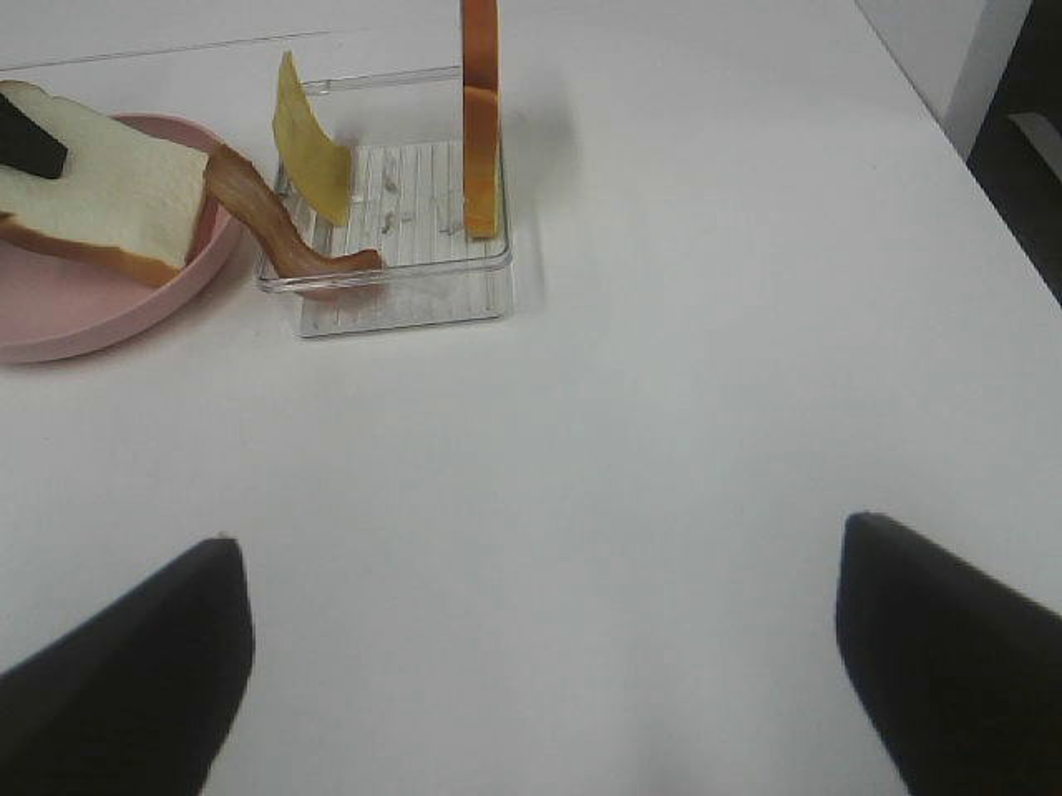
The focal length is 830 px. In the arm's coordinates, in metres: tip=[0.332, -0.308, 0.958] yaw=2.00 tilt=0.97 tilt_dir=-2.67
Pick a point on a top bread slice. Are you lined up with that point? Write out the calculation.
Top bread slice: pixel (123, 208)
Going straight down, the gripper lands: below the image
Gap right in the image ≈ -0.237 m
Gap up in the image ≈ 0.300 m
Image right, in the arm's axes = (cos(yaw), sin(yaw)) = (cos(2.00), sin(2.00)) = (-0.416, 0.909)
Image up, in the arm's axes = (-sin(yaw), cos(yaw)) = (-0.909, -0.416)
Move = gap right · image right + gap up · image up = -0.237 · (-0.416, 0.909) + 0.300 · (-0.909, -0.416) = (-0.174, -0.340) m
Goal = tip + move = (0.332, -0.308) + (-0.174, -0.340) = (0.158, -0.648) m
Length of the move = √((-0.174)² + (-0.340)²) = 0.382 m
Lined up (within 0.02 m)? 0.382 ≥ 0.02, so no
